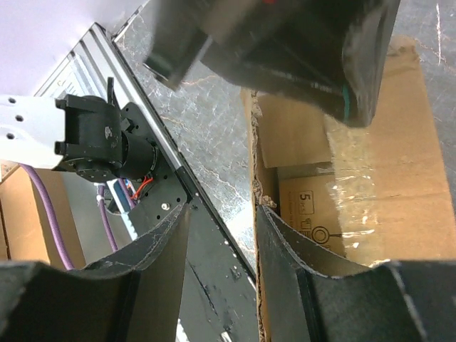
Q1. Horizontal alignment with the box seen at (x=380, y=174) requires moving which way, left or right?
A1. right

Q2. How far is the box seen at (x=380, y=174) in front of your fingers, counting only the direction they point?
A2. around 2 cm

